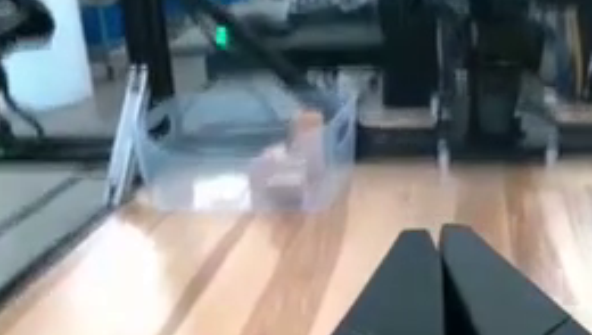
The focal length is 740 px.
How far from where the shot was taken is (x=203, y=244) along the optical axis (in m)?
0.63

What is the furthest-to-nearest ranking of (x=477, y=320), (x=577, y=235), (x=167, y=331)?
(x=577, y=235), (x=167, y=331), (x=477, y=320)

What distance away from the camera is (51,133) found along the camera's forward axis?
3.018 feet

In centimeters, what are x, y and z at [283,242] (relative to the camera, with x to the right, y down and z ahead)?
(-0.9, 6.1, 61.6)

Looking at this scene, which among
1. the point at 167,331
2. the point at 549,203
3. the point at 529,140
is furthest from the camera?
the point at 529,140

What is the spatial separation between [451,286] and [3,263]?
60.8cm

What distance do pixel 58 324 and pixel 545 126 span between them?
1.646 feet

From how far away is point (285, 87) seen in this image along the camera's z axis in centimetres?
78.1

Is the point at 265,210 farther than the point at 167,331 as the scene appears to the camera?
Yes

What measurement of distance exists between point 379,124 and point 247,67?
0.16m

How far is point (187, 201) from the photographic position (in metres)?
0.70

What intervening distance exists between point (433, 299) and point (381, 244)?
0.51m

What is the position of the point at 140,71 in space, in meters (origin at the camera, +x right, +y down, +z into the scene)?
(-0.163, -0.102, 0.797)

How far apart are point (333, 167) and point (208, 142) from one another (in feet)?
0.56

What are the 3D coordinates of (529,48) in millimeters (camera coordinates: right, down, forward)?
(229, -116, 707)

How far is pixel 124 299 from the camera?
1.796 ft

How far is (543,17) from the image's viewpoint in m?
0.70

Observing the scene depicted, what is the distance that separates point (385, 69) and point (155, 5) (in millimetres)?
552

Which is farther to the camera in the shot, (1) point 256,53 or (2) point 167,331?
(1) point 256,53

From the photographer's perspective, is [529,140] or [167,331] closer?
[167,331]

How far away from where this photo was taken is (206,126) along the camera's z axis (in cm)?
81.4

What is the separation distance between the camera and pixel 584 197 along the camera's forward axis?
643 millimetres

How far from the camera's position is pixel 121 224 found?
2.268 feet
